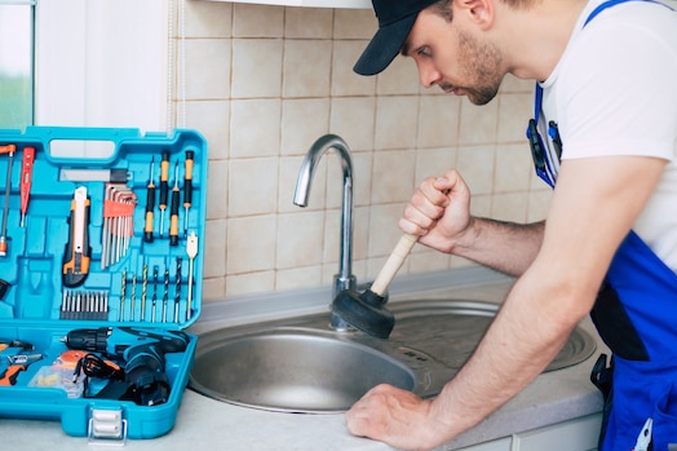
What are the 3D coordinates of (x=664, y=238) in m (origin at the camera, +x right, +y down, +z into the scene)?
(0.45, 0.02, 1.44)

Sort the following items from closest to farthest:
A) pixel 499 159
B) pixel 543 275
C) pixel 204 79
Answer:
pixel 543 275
pixel 204 79
pixel 499 159

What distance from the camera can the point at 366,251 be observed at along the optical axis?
2264 mm

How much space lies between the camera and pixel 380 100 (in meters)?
2.20

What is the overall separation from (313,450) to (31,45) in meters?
0.98

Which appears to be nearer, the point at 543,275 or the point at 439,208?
the point at 543,275

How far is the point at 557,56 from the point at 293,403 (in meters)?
0.92

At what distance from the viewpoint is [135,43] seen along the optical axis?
1956 mm

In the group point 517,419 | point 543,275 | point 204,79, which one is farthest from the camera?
point 204,79

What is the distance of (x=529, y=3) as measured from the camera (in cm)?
144

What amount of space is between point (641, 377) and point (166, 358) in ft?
2.42

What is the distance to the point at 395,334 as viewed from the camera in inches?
82.4

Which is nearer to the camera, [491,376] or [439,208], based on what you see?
[491,376]

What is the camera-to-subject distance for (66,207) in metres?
1.84

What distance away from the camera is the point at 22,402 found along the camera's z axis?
1.48m

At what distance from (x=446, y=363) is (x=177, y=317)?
499 millimetres

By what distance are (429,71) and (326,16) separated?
2.04 feet

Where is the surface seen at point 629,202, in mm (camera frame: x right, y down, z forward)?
(359, -29, 1289)

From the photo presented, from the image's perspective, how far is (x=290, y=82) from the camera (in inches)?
81.4

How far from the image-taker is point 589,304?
1.35 m

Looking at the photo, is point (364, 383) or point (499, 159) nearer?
point (364, 383)

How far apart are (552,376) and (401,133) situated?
0.67 m

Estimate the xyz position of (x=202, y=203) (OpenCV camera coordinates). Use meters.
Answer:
(-0.24, -0.04, 1.83)
